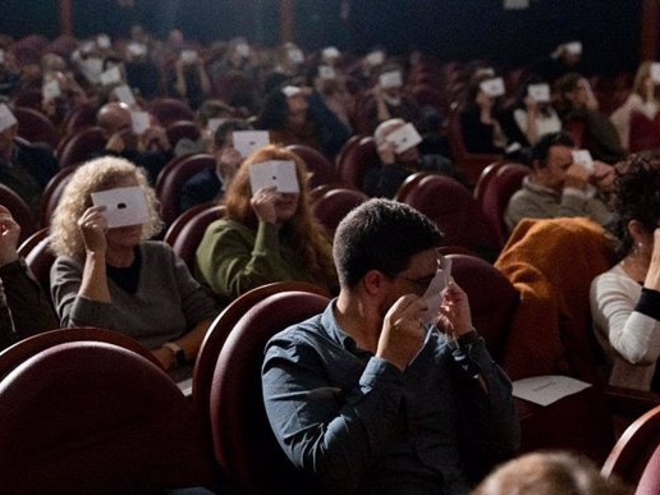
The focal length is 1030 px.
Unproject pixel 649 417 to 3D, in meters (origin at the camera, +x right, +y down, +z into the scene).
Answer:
(0.51, 0.27, 1.68)

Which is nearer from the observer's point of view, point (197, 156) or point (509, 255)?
point (509, 255)

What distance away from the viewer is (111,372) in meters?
1.72

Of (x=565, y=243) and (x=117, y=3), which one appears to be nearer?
(x=565, y=243)

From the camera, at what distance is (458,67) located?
43.6 feet

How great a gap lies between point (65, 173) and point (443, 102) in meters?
6.68

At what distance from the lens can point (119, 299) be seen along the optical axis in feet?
8.83

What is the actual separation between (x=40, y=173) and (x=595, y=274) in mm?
3015

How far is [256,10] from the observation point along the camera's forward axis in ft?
50.9

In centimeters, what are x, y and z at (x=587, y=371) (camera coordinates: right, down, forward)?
(67, 32, 271)

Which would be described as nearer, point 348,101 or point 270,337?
point 270,337

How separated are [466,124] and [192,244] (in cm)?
478

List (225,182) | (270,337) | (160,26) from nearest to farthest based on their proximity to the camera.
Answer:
(270,337) < (225,182) < (160,26)

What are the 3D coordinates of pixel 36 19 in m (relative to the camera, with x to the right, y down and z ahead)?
(-3.83, -2.97, 13.42)

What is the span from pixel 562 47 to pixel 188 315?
28.4 feet

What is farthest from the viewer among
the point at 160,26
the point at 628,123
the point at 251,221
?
the point at 160,26

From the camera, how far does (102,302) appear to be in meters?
2.48

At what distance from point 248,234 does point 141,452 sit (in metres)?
1.51

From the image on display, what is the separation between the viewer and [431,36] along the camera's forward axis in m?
14.9

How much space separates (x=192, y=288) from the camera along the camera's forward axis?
2.85 metres

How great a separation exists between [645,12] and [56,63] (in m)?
6.97

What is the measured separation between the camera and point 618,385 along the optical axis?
2.72m

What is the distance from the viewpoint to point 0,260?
2321 millimetres
